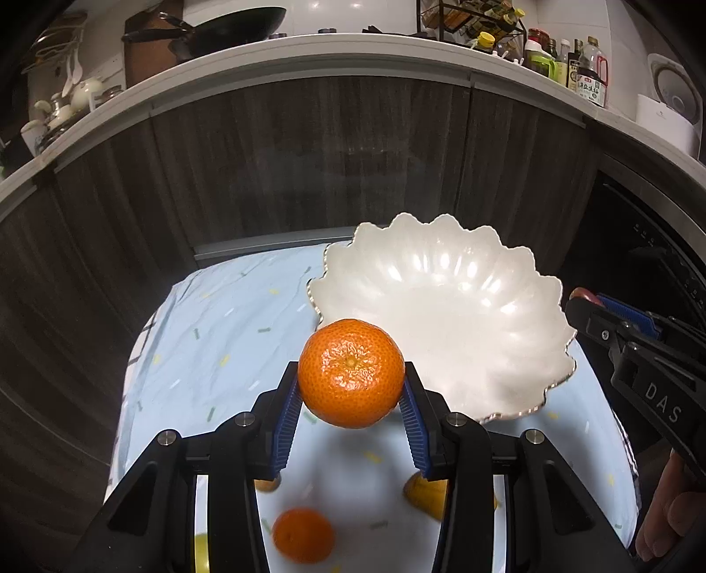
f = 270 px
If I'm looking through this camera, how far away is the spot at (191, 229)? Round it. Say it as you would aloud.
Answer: fifty centimetres
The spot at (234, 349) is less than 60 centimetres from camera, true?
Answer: yes
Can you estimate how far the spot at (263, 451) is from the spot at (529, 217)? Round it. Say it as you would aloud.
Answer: seventy-three centimetres
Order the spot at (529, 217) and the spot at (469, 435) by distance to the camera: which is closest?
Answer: the spot at (469, 435)
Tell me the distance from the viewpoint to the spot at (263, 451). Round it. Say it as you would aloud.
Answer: six centimetres
